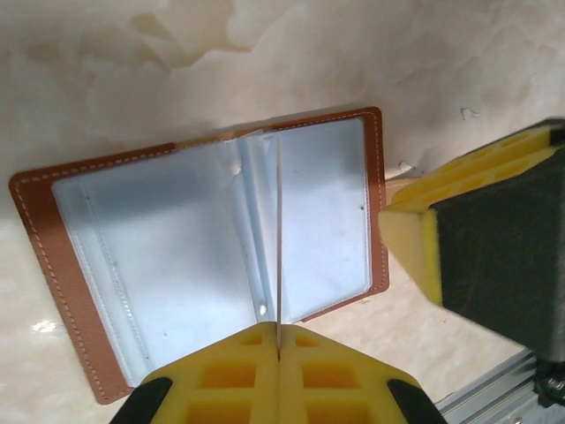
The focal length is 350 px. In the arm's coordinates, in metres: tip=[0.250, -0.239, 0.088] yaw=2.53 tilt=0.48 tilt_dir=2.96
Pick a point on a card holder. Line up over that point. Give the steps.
Card holder: pixel (165, 234)
Spot straight below the gripper: (210, 254)
Error right in the image ≈ -0.018 m
Error up in the image ≈ 0.010 m
Image right, in the arm's axes = (cos(yaw), sin(yaw)) = (cos(2.53), sin(2.53)) = (-0.819, 0.574)
Image up, in the arm's axes = (-sin(yaw), cos(yaw)) = (-0.574, -0.819)
Move = error right * image right + error up * image up = -0.018 * (-0.819, 0.574) + 0.010 * (-0.574, -0.819) = (0.009, -0.019) m
New position = tip + move = (0.250, -0.239) + (0.009, -0.019) = (0.259, -0.258) m
Length of the move = sqrt(0.009^2 + (-0.019)^2) = 0.021 m
Lined up already (within 0.02 m)? 0.021 >= 0.02, so no
